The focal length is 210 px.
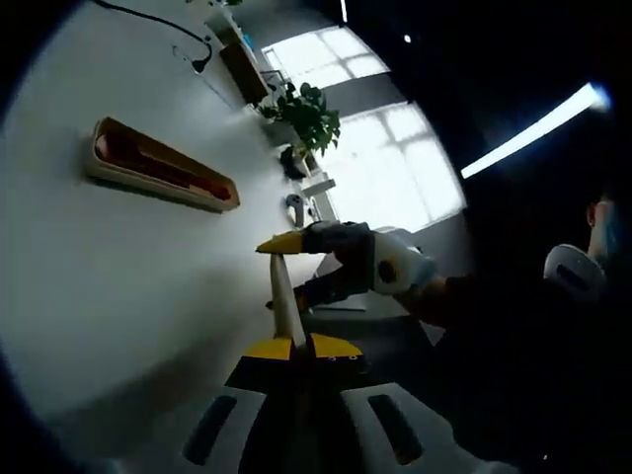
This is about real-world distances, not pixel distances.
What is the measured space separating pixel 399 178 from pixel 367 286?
2732 mm

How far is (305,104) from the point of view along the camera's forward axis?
0.852m

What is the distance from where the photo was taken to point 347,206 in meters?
2.687

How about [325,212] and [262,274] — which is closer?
[262,274]

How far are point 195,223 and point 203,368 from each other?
0.163m

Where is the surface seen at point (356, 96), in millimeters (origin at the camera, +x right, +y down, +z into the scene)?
(731, -2196, 2591)

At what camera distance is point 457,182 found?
7.899 ft

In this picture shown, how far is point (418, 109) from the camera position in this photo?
2458mm

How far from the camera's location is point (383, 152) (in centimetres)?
259.0

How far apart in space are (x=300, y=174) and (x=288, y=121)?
284 millimetres

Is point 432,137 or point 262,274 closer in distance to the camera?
point 262,274

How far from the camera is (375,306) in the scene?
97.37 inches

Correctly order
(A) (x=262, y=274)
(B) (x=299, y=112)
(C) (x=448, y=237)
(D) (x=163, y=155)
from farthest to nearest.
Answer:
(C) (x=448, y=237)
(B) (x=299, y=112)
(A) (x=262, y=274)
(D) (x=163, y=155)

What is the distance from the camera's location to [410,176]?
253.9 centimetres

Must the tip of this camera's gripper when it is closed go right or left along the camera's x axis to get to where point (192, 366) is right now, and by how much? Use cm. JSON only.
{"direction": "left", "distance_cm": 10.0}

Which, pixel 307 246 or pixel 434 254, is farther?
pixel 434 254

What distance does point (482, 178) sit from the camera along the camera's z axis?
81.16 inches

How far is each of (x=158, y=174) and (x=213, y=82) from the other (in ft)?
1.453

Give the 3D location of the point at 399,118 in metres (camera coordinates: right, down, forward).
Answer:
(1.350, -1.822, 2.530)

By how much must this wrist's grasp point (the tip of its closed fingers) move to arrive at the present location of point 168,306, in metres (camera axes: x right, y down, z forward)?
(-0.119, 0.007, 0.020)

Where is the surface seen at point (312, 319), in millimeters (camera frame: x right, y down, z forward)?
(7, 164, 409)

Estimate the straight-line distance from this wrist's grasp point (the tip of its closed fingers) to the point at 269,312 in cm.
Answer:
22.3

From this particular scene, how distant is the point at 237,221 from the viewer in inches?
13.28

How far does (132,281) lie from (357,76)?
3.885 meters

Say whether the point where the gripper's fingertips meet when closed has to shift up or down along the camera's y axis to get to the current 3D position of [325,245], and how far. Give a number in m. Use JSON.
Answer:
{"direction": "up", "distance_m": 0.044}

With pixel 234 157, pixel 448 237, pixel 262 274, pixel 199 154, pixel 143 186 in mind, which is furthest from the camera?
pixel 448 237

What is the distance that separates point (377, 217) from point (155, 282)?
8.891ft
